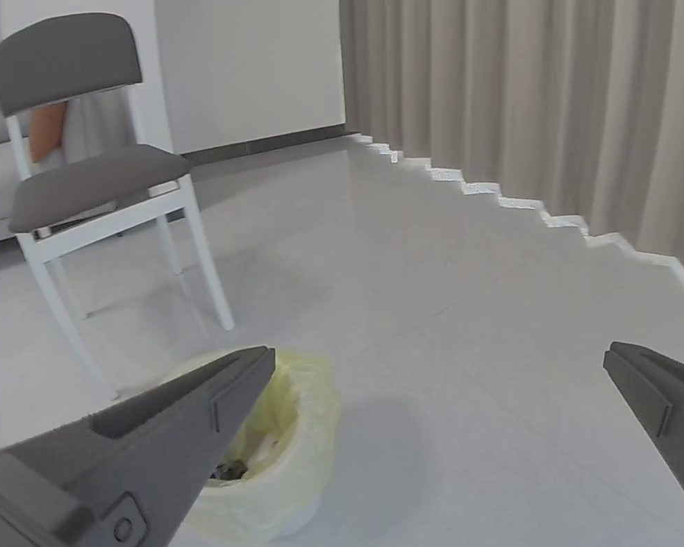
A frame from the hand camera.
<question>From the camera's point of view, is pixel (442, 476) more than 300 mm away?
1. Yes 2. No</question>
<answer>1</answer>
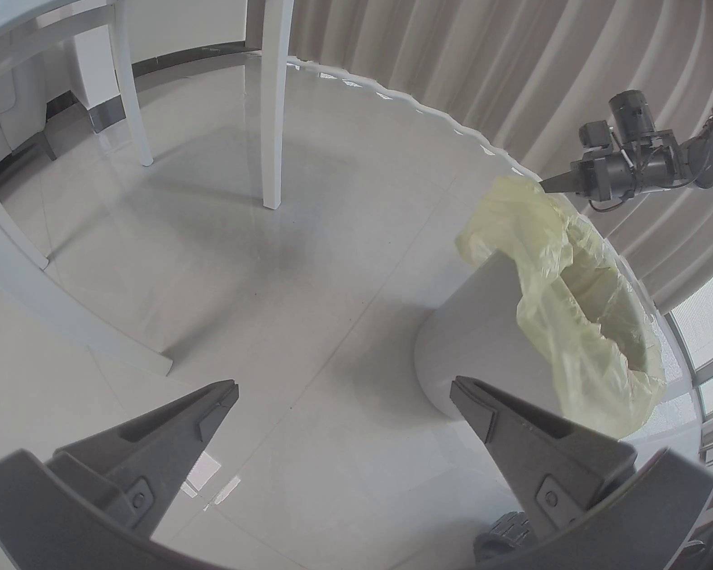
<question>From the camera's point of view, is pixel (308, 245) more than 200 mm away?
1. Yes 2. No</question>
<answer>1</answer>
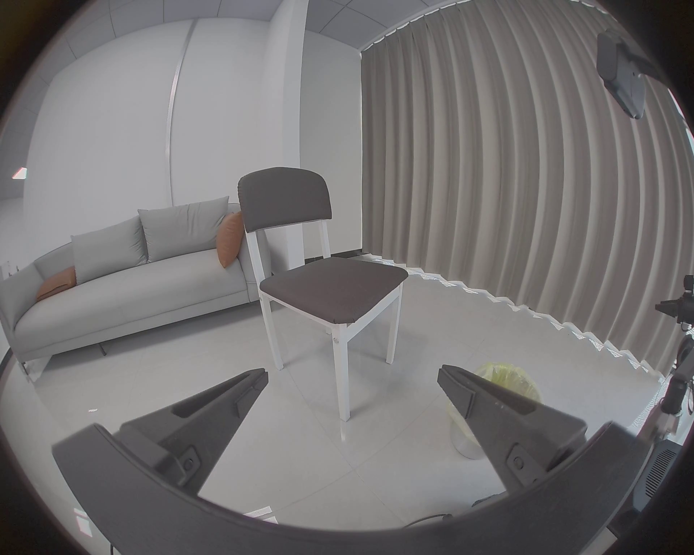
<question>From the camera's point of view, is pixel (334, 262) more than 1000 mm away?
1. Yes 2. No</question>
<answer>2</answer>
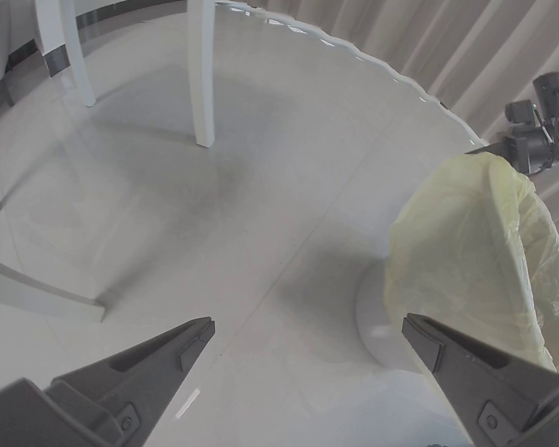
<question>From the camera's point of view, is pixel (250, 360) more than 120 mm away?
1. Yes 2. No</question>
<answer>1</answer>
